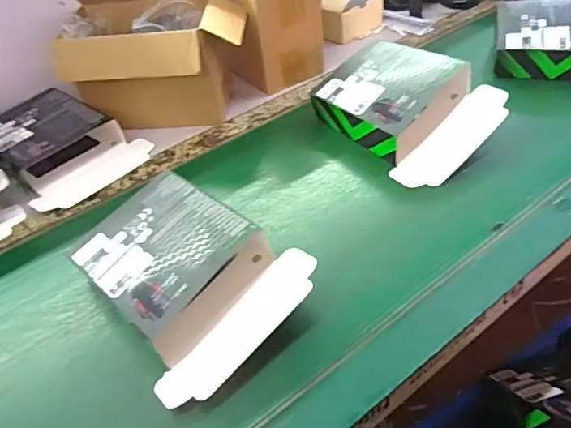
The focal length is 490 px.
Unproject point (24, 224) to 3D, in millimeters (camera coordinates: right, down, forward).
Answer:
(-371, 16, 701)

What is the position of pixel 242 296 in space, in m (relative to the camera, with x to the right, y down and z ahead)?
(-0.046, 0.089, 0.535)

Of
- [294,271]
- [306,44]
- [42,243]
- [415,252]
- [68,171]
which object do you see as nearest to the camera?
[294,271]

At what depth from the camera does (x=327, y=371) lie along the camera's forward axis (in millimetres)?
495

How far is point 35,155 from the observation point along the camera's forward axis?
726 mm

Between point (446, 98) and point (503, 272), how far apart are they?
30.7 centimetres

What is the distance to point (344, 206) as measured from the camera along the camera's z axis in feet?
2.21

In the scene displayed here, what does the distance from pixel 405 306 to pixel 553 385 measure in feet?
1.19

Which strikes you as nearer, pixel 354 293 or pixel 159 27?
pixel 354 293

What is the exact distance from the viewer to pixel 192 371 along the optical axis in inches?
19.12

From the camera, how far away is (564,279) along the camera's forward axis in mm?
1423

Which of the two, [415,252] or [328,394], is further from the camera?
[415,252]

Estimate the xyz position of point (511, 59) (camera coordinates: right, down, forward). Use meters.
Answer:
(0.385, -0.264, 0.841)

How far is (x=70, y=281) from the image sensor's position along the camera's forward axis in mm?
607

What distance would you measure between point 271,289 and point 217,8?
0.49 meters

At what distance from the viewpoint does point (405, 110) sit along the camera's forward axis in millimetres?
693

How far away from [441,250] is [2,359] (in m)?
0.51

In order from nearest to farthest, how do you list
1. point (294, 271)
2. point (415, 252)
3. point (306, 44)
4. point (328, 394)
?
point (328, 394)
point (294, 271)
point (415, 252)
point (306, 44)

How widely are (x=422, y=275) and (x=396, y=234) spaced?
2.79 inches

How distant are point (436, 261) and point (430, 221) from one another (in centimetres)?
6.4

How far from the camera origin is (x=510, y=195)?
0.64 m

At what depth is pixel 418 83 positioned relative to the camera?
2.296 feet

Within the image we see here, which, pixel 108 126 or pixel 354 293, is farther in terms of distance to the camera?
pixel 108 126
